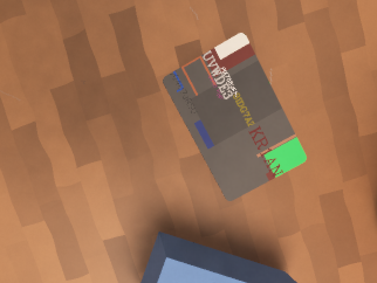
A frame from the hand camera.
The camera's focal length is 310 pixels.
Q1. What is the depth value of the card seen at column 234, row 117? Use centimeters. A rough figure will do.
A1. 20 cm

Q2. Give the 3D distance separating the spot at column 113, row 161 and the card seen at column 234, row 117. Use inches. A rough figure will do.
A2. 3 in

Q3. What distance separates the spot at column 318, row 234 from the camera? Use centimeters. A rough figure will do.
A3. 21 cm

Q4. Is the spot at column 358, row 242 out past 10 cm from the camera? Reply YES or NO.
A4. YES

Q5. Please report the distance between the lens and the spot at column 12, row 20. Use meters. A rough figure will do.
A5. 0.17 m

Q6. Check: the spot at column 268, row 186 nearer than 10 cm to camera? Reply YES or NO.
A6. NO

